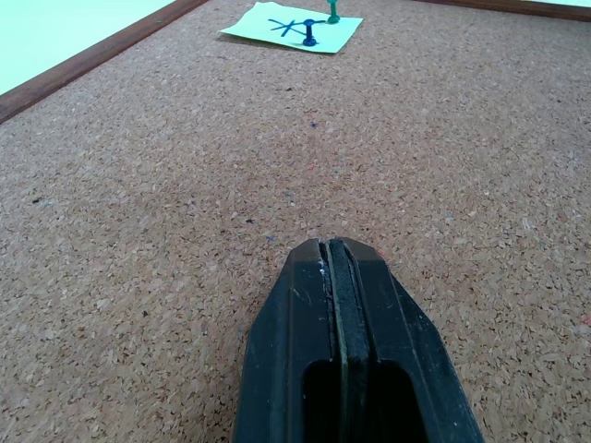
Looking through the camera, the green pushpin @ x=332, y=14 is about 22.9cm away.
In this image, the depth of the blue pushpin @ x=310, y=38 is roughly 20.6cm.
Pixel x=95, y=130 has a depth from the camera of 15.8cm.
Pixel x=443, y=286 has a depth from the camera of 10.3cm.
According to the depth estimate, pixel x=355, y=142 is 14.7cm from the camera.
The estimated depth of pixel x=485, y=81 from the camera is 17.6cm.
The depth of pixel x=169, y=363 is 9.1cm.
